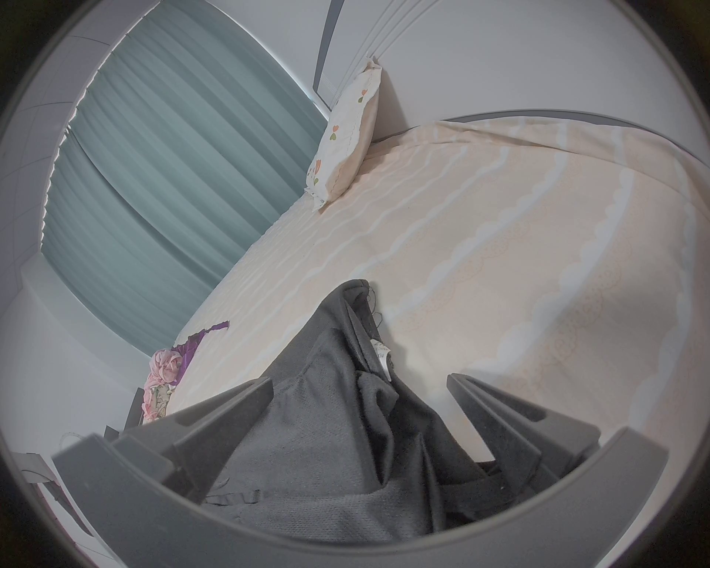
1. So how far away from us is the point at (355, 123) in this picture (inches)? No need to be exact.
From the lens, the point at (355, 123) is about 16 inches away.
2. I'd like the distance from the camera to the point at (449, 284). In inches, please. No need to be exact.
The distance between the lens and the point at (449, 284) is 5 inches.
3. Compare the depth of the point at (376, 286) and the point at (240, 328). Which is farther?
Measured from the camera, the farther of the point at (376, 286) and the point at (240, 328) is the point at (240, 328).
